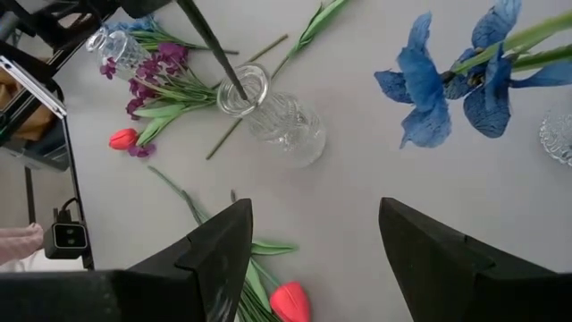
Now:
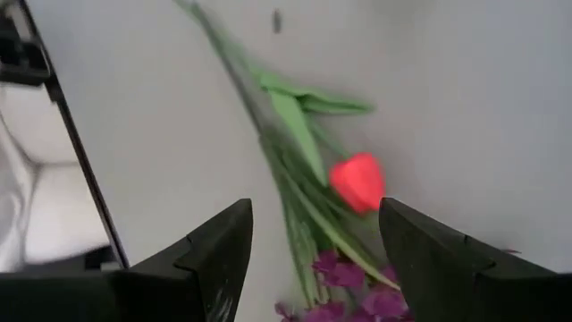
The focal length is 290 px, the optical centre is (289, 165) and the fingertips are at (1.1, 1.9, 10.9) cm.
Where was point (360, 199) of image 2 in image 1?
[291, 319]
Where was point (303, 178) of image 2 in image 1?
[252, 306]
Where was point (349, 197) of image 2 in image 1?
[283, 319]
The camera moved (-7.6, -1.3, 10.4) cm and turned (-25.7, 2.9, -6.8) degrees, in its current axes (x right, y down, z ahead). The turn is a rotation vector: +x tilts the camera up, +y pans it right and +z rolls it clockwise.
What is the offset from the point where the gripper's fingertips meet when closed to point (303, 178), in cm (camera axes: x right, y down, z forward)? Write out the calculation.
In image 1: (252, 306)
Lens distortion: small
Corrected for the turn = (252, 306) rotated by (25.7, -2.9, 6.8) degrees = (234, 161)
Shift in x = 234 − 303 = -69 px
Pixels from centre = 234 − 289 = -55 px
Depth = (focal length × move right − pixels from centre × move ahead) ÷ shift = (290 × (-7.6) − (-55) × 10.4) ÷ (-69) = (-2204 − (-572)) ÷ (-69) = -1632 ÷ (-69) = 23.7 cm
Right of the camera = (x − centre x) × depth ÷ focal length = (303 − 289) × 23.7 ÷ 290 = 1.1 cm
Down from the camera = (y − centre y) × depth ÷ focal length = (178 − 165) × 23.7 ÷ 290 = 1.1 cm
From the fingertips = (right, down, depth) − fingertips = (1.1, 1.1, 23.7) − (1.1, 1.9, 10.9) = (0.0, -0.8, 12.8) cm
Between the fingers? no
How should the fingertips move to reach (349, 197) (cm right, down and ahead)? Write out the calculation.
In image 1: (283, 319)
Lens distortion: small
Corrected for the turn = (283, 319) rotated by (25.7, -2.9, 6.8) degrees = (261, 175)
Shift in x = 261 − 349 = -88 px
Pixels from centre = 261 − 289 = -28 px
Depth = (focal length × move right − pixels from centre × move ahead) ÷ shift = (290 × (-7.6) − (-28) × 10.4) ÷ (-88) = (-2204 − (-291.2)) ÷ (-88) = -1912.8 ÷ (-88) = 21.7 cm
Right of the camera = (x − centre x) × depth ÷ focal length = (349 − 289) × 21.7 ÷ 290 = 4.5 cm
Down from the camera = (y − centre y) × depth ÷ focal length = (197 − 165) × 21.7 ÷ 290 = 2.4 cm
From the fingertips = (right, down, depth) − fingertips = (4.5, 2.4, 21.7) − (1.1, 1.9, 10.9) = (3.4, 0.5, 10.8) cm
Between the fingers? no
